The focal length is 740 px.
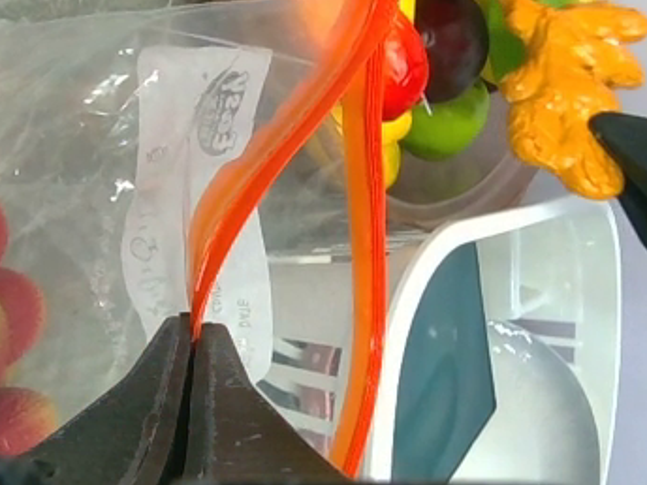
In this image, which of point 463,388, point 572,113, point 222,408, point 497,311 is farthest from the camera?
point 497,311

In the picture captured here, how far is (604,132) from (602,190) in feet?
0.10

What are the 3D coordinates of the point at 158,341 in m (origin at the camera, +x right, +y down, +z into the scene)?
(-0.029, 0.017, 0.126)

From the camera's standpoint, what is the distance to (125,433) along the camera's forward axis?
0.280ft

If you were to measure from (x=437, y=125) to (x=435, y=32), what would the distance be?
0.11m

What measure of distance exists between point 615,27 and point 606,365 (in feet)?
1.07

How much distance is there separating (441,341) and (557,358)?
15.8 centimetres

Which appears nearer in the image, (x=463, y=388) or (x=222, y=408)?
(x=222, y=408)

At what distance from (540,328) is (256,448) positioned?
616 millimetres

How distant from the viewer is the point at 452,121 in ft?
1.87

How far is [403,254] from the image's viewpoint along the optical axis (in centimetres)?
36.0

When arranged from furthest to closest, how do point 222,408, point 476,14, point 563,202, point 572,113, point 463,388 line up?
point 463,388, point 563,202, point 476,14, point 572,113, point 222,408

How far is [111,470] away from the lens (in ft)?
0.24

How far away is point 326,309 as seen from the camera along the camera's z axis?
38.2cm

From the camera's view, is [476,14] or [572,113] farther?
[476,14]

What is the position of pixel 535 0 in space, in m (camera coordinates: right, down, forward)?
(0.130, -0.150, 0.478)

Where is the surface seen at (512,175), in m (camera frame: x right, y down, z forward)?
(0.141, -0.050, 0.581)

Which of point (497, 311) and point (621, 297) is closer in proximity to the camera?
point (497, 311)

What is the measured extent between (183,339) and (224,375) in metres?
0.02

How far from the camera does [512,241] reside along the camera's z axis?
2.051 feet

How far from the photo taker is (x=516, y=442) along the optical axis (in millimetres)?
639

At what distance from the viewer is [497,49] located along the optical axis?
50.3 cm

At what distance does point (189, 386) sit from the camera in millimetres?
108
